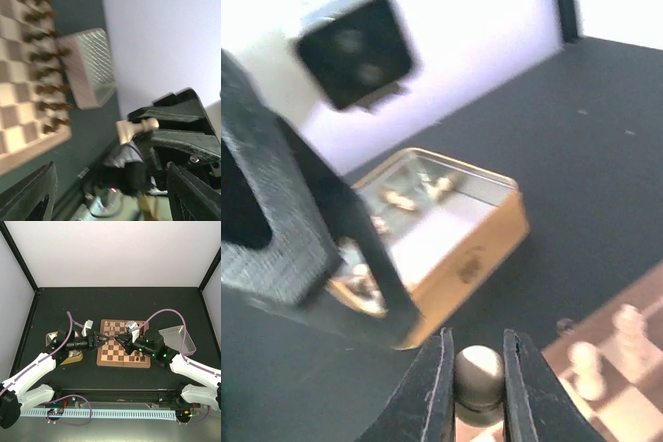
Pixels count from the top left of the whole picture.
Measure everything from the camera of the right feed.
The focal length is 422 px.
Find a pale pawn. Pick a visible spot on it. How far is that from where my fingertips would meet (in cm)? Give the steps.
Where the fingertips would meet: at (477, 358), depth ≈ 9.6 cm
Pale pawn: at (480, 376), depth ≈ 7.9 cm
Ahead = object depth − fingertip depth = 7.9 − 9.6 = -1.7 cm
Right of the fingertips ≈ 0.0 cm
Down from the fingertips ≈ -0.2 cm
Straight-line distance = √(ahead² + right² + down²) = √((-1.7)² + 0.0² + (-0.2)²) = 1.7 cm
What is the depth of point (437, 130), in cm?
65.6
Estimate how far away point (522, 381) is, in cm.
6.8
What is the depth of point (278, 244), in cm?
10.0
